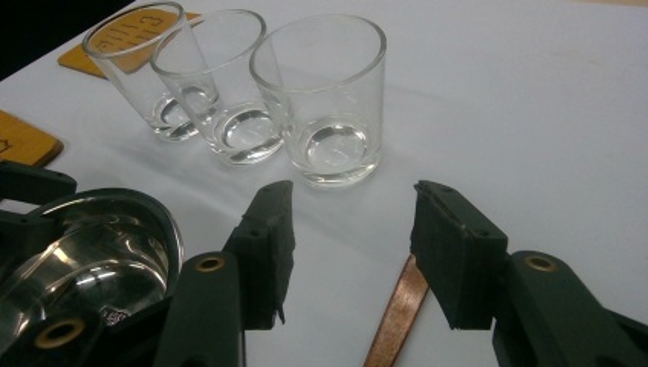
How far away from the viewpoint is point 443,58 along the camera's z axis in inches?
11.40

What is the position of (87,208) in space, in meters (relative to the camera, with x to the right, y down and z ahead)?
(-0.137, 0.014, 0.191)

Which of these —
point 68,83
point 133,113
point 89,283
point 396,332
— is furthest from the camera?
point 68,83

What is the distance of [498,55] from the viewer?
280 mm

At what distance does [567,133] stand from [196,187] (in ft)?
0.86

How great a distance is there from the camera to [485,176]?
0.21 meters

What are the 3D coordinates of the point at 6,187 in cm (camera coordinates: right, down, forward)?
(-18.9, 0.2, 19.7)

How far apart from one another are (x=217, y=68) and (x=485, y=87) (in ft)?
0.66

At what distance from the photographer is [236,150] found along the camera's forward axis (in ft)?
0.78

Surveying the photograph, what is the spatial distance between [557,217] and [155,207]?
8.81 inches

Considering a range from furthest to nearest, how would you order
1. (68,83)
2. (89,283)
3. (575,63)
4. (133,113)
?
(68,83)
(133,113)
(575,63)
(89,283)

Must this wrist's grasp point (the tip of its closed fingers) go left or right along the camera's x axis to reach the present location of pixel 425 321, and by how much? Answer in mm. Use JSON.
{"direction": "right", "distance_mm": 42}

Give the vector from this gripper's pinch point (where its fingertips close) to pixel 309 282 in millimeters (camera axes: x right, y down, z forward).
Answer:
(-17, 49, 75)

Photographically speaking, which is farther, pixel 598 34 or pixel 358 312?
pixel 598 34

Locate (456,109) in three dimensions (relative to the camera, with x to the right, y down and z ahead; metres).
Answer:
(0.100, -0.057, 0.251)

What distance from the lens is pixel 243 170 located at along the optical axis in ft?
0.81

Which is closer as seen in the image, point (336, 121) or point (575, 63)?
point (336, 121)

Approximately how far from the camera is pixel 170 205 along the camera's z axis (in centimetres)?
23.8

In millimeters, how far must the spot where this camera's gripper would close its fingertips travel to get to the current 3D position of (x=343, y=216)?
98

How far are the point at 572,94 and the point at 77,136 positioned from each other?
419 millimetres

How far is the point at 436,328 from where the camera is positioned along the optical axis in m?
0.16

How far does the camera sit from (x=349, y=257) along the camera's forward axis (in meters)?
0.19

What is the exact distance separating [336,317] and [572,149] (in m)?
0.18

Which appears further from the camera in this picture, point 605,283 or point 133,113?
point 133,113

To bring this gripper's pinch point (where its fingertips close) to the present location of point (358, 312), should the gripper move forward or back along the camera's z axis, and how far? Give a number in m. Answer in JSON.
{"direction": "forward", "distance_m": 0.060}

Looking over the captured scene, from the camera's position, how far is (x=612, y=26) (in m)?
0.28

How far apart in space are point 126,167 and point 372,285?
0.721ft
